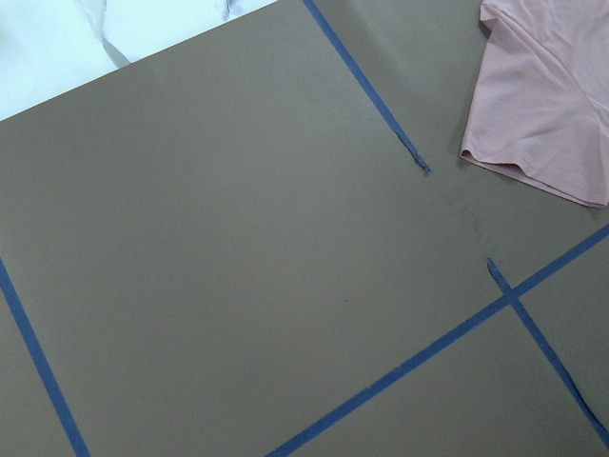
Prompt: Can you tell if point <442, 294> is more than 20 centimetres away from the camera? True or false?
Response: true

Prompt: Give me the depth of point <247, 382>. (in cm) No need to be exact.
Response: Somewhere near 39 centimetres.

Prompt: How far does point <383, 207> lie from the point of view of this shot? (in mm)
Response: Close to 447 millimetres.

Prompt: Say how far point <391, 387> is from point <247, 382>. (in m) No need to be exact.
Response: approx 0.13 metres

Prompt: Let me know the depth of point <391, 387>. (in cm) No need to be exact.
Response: Point <391, 387> sits about 40 centimetres away.

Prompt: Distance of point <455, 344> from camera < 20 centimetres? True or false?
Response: false

